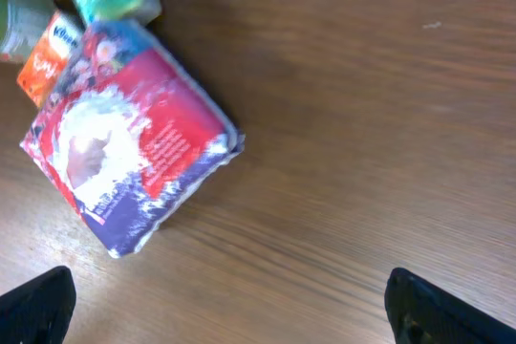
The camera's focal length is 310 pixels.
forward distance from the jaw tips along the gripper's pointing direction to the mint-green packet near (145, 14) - 181 mm
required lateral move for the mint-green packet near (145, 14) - Left
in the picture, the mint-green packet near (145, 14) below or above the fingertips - Above
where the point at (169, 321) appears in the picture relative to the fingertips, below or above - Below
